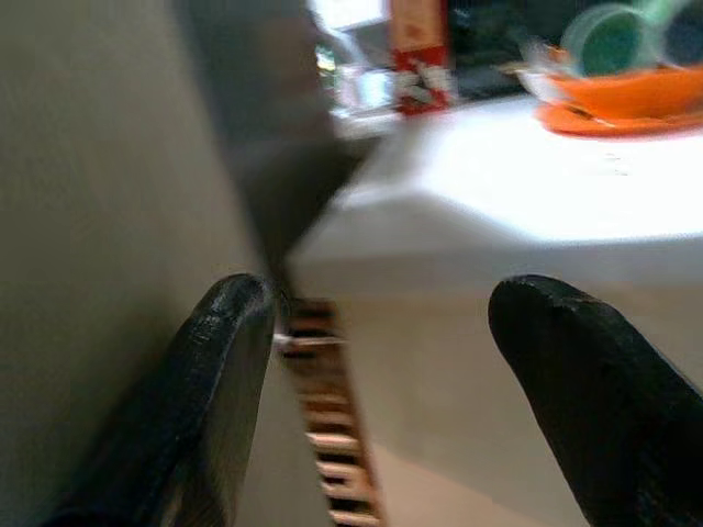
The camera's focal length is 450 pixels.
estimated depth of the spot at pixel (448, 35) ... 35 inches
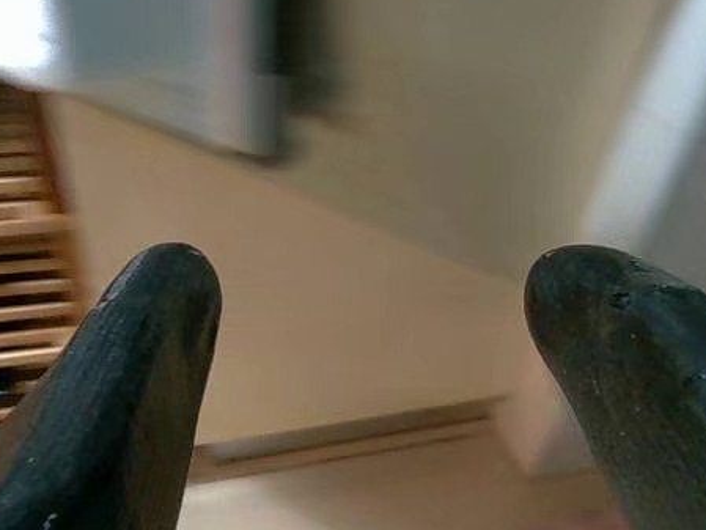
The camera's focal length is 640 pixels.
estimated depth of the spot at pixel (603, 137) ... 27 inches
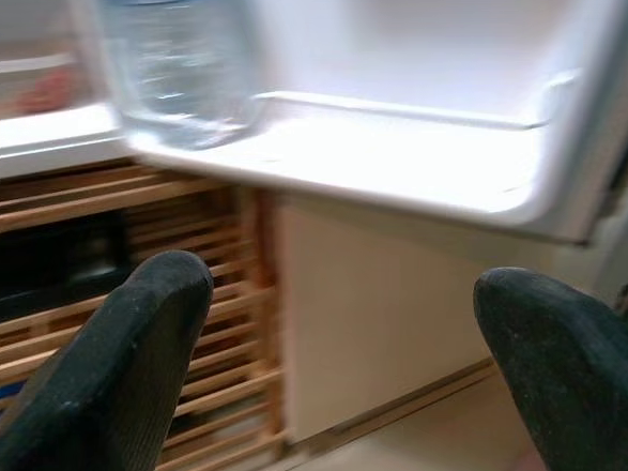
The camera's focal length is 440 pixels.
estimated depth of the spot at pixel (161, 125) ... 14 inches
